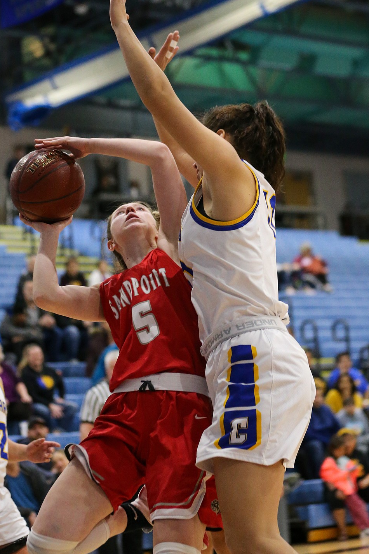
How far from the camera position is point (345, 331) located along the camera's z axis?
13.8m

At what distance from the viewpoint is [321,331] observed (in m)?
13.7

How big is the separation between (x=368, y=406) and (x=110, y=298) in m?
7.83

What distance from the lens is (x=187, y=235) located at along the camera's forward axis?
9.04 feet

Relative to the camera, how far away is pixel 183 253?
279 centimetres

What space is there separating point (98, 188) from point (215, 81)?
12.7ft

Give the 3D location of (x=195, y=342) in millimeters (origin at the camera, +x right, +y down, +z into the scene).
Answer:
(40, 230, 2980)

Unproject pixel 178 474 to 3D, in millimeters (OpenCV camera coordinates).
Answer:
(-20, 638, 2759)

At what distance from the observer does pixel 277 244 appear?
17124 millimetres

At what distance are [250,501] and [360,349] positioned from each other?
1049cm

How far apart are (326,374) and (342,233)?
37.6 feet

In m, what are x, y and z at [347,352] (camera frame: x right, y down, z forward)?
(2.07, 0.96, 10.81)

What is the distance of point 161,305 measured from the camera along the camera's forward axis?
2.99 m

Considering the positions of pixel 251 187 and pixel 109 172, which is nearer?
pixel 251 187

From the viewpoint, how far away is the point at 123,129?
20955mm

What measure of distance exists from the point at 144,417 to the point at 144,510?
1.25 feet

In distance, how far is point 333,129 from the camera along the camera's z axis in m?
23.4

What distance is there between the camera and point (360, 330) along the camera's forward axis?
47.6 feet

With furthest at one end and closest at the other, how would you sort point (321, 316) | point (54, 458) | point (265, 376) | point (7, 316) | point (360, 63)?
point (360, 63)
point (321, 316)
point (7, 316)
point (54, 458)
point (265, 376)

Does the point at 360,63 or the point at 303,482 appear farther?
the point at 360,63

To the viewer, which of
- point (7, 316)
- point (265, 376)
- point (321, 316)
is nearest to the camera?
point (265, 376)

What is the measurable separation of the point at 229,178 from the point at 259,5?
1031 cm

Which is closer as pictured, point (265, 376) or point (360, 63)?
point (265, 376)
